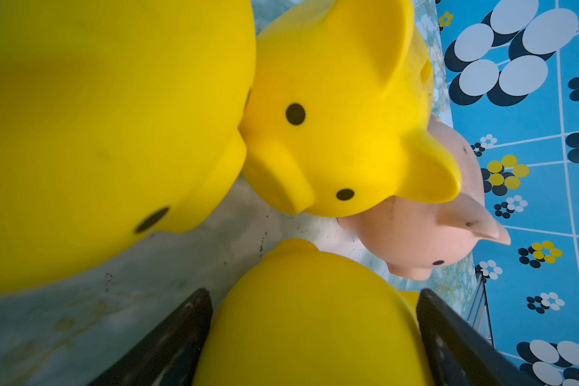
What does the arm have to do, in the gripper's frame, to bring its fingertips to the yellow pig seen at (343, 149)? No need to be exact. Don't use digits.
thirteen millimetres to the right, fifty-eight millimetres up and eighteen millimetres forward
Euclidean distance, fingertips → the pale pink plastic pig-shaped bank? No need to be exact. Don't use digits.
eighty-five millimetres
